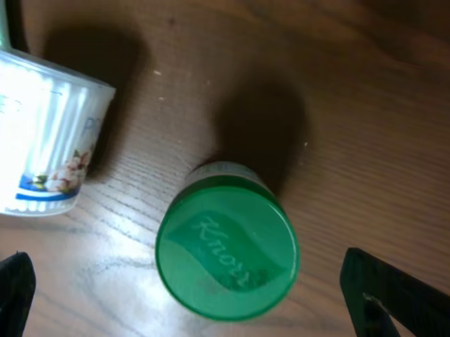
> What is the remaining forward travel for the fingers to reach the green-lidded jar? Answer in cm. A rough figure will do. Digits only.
4
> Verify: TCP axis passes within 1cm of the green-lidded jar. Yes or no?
No.
